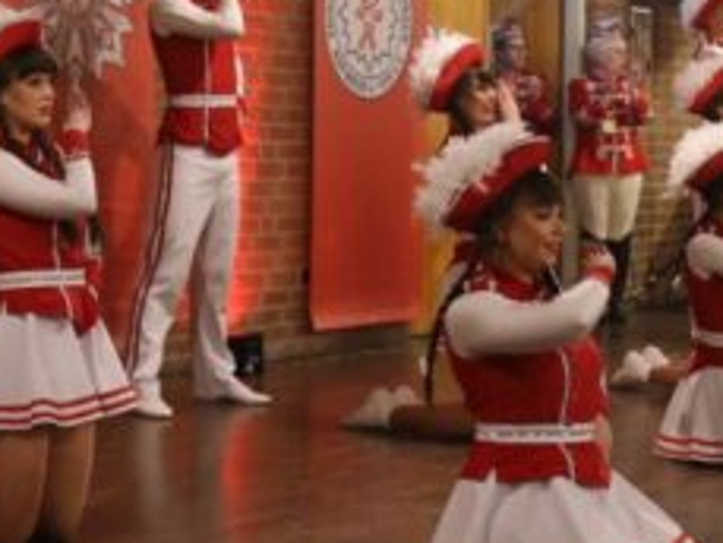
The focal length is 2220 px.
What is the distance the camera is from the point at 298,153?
31.4ft

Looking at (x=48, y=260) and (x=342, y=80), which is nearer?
(x=48, y=260)

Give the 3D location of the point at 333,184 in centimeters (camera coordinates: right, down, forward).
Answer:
(-12, -38, 967)

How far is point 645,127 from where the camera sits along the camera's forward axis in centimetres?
1251

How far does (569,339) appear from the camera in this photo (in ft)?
14.2

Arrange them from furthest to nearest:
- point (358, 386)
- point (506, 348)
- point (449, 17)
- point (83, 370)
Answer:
point (449, 17)
point (358, 386)
point (83, 370)
point (506, 348)

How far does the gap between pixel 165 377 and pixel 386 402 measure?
159 cm

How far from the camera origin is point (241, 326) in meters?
9.21

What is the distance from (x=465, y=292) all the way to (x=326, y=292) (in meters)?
5.14

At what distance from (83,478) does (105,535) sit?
0.21 meters

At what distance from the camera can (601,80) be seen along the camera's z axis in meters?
11.0

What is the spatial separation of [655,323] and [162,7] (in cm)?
438

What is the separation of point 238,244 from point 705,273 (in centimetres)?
315

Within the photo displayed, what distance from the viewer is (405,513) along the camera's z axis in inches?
227

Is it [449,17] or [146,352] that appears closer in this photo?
[146,352]

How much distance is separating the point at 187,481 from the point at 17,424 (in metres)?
1.20

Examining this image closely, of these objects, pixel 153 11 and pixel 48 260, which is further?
pixel 153 11

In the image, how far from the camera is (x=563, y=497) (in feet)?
14.2

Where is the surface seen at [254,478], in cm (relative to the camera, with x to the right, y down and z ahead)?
(-30, 59, 628)

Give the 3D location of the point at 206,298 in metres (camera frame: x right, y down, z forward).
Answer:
(-0.57, 0.10, 8.07)

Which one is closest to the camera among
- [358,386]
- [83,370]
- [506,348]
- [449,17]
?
[506,348]

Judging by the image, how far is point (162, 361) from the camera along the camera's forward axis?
332 inches

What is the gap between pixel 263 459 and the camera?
665 cm
